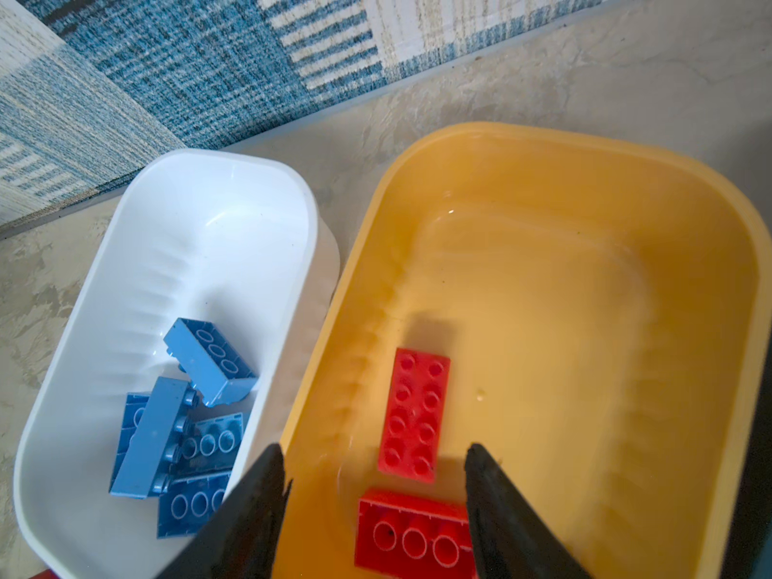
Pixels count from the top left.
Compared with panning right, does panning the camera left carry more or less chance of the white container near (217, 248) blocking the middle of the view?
more
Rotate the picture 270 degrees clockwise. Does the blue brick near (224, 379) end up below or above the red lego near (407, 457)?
below
